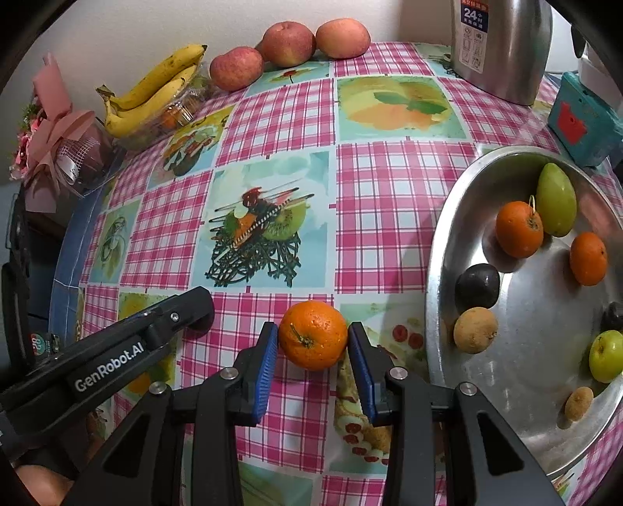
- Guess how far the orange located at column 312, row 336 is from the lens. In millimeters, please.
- Around 110 mm
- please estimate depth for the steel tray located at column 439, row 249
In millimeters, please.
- Around 107 mm
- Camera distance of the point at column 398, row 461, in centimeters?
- Around 4.2 cm
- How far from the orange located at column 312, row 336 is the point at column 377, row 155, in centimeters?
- Around 14.4 cm
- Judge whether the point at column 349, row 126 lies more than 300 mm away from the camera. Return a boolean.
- False
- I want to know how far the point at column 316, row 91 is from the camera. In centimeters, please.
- Around 21.2 cm
